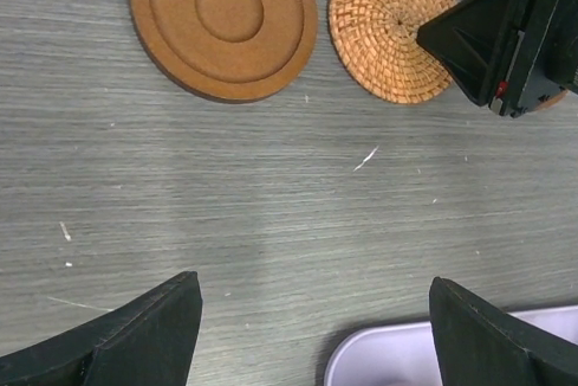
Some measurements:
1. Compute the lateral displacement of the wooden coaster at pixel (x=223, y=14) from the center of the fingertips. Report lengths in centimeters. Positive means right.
-5.6
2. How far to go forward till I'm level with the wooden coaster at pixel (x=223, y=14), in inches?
7.4
